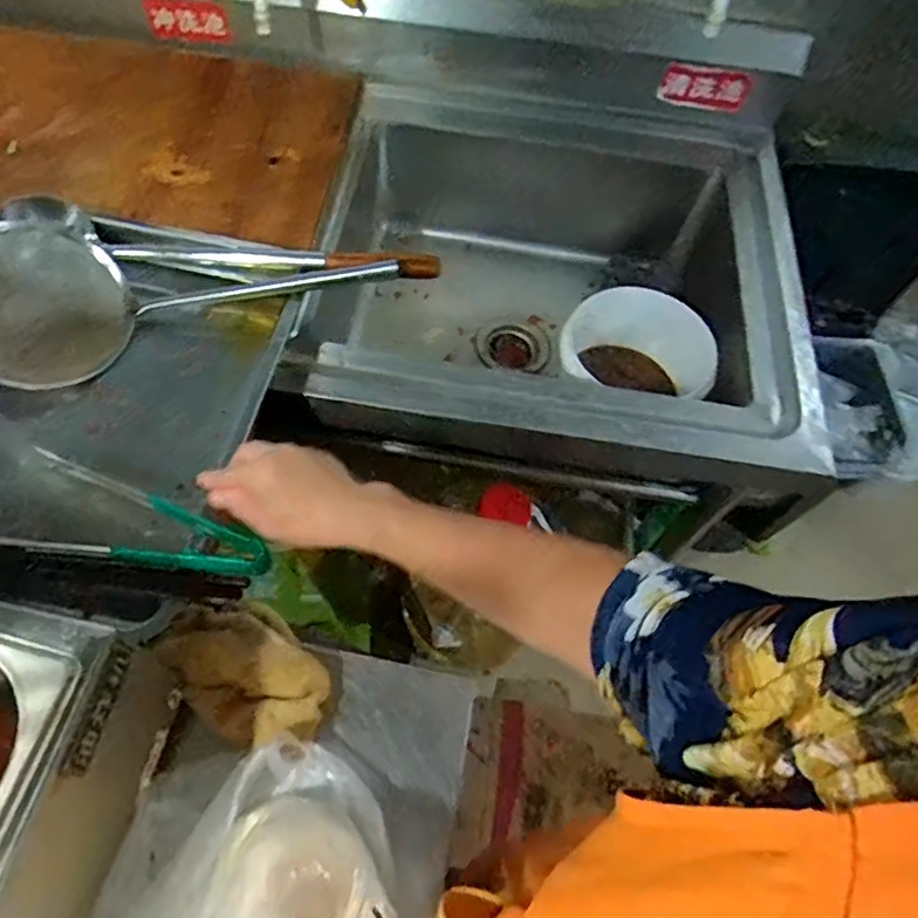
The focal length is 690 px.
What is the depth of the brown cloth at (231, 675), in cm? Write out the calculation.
Endpoints: (160, 661), (323, 662)
Physical size ≈ 12.9 cm
Size in pixels = √((323 - 160)² + (662 - 661)²) = 163 px
Depth = focal length · physical size / size in pixels = 690 · 12.9 / 163 = 54.6 cm
